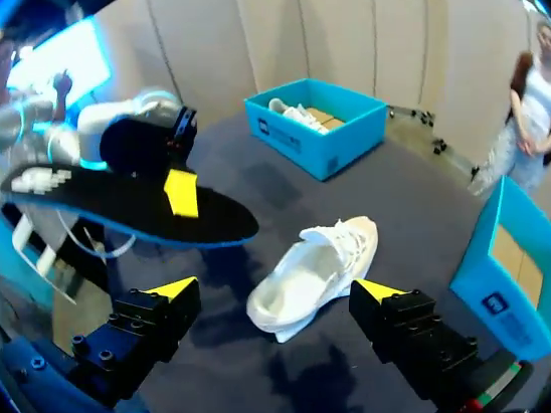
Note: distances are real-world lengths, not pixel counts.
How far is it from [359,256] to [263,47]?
6.205ft

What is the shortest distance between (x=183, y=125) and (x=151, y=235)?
13.0 centimetres

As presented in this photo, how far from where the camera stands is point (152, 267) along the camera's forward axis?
17.37 inches

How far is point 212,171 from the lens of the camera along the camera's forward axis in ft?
2.116

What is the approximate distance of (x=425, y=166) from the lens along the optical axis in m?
0.533

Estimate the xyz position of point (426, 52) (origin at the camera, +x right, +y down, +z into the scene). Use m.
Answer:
(1.714, -1.739, 1.441)

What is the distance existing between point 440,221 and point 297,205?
14.70 inches

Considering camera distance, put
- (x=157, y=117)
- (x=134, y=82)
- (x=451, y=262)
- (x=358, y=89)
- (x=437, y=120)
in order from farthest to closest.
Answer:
(x=358, y=89) > (x=437, y=120) > (x=134, y=82) > (x=451, y=262) > (x=157, y=117)

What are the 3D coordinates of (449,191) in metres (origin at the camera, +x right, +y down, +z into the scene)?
(0.503, -0.042, 0.458)

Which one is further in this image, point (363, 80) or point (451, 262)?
point (363, 80)

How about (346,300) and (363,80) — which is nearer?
(346,300)

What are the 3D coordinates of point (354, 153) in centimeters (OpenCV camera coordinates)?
(22.4, -15.1, 56.0)

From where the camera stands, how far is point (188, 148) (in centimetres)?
21.4

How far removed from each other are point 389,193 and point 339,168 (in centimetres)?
15.4

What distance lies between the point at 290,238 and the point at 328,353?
24.9cm

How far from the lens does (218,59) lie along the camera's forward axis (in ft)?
4.588

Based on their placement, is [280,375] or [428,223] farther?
[428,223]

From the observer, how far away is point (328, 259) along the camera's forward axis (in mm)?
339

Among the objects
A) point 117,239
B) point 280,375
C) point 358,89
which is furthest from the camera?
point 358,89

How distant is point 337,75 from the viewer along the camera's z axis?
6.655ft

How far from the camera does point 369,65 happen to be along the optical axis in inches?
74.26

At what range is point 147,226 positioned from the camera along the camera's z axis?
12.0 cm

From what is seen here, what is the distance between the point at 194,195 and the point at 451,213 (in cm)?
58.5
